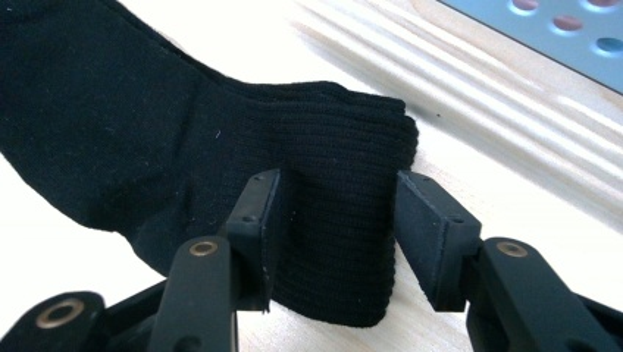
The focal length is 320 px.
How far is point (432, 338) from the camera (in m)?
0.132
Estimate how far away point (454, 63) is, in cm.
13.2
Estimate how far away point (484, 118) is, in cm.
13.0
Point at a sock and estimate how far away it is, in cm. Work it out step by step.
Pixel: (138, 138)
Edges: (155, 267), (218, 78)
Apparent span = √((218 - 155)² + (267 - 78)²) = 199 px
Physical span ≈ 8.7 cm
Distance from the camera = focal length · physical span / apparent span = 320 · 8.7 / 199 = 14.0 cm
